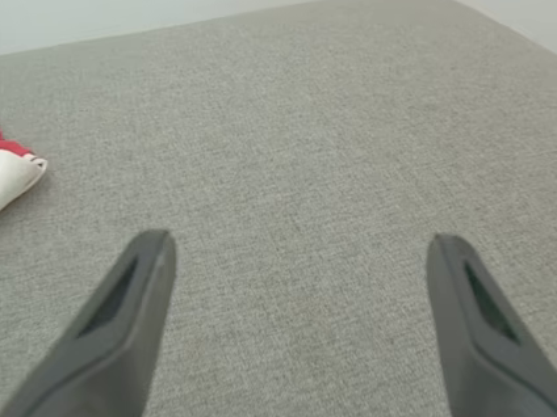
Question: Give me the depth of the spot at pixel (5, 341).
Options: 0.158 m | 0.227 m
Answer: 0.227 m

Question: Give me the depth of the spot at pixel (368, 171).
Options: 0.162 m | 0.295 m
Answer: 0.295 m

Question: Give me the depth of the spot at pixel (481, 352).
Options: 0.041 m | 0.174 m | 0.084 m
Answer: 0.084 m

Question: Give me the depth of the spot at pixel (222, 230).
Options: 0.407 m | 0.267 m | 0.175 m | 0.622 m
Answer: 0.267 m

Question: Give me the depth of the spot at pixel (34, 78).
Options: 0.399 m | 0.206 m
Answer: 0.399 m

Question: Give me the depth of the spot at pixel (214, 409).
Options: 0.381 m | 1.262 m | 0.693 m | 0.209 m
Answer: 0.209 m

